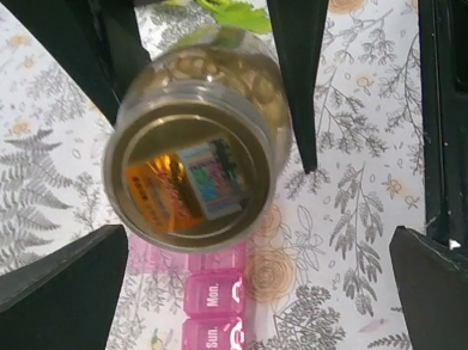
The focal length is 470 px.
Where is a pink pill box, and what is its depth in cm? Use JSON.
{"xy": [213, 341], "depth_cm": 29.1}
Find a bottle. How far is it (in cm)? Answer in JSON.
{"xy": [196, 152], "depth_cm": 10.4}
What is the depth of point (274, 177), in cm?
10.8
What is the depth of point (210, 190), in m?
0.11
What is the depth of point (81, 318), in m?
0.11
